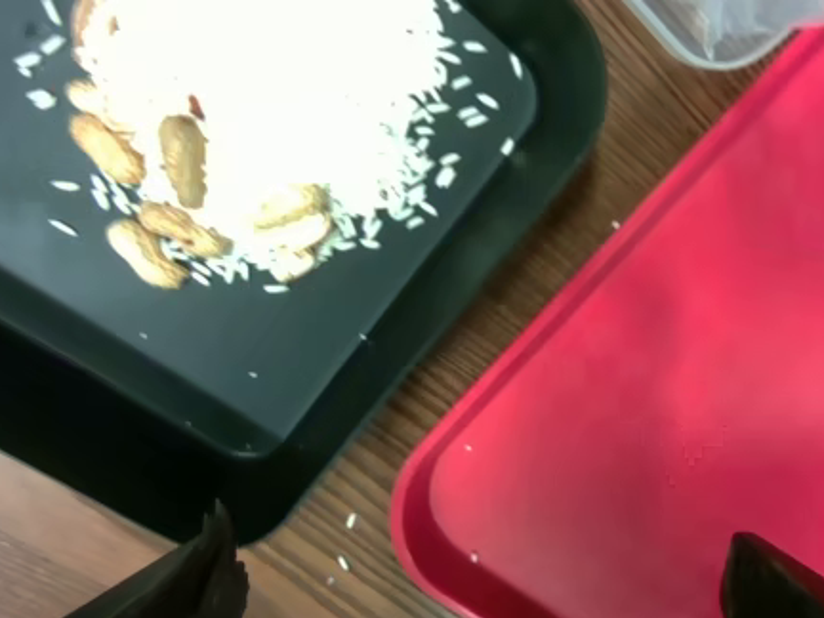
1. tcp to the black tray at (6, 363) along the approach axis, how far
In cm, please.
9.6 centimetres
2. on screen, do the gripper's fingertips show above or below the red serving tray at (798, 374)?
below
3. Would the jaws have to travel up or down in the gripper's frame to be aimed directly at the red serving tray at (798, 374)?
down
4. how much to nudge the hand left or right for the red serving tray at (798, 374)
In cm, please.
12.1 centimetres to the right
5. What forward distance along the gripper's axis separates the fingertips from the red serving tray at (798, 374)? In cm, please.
13.7 centimetres
